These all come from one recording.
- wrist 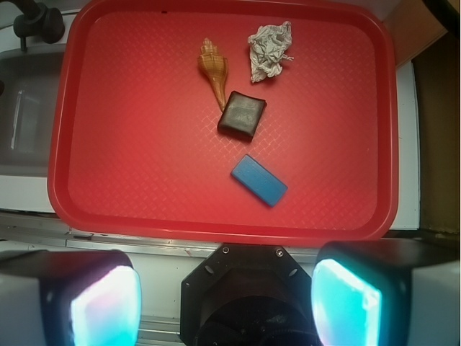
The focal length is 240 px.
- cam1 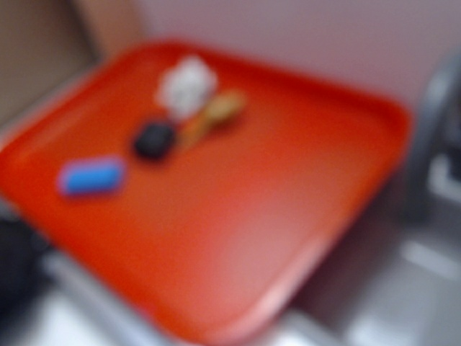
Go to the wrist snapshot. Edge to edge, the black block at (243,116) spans 0.039 m.
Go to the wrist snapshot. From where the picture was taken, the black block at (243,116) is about 0.263 m away.
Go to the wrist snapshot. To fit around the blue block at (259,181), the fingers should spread 0.029 m.
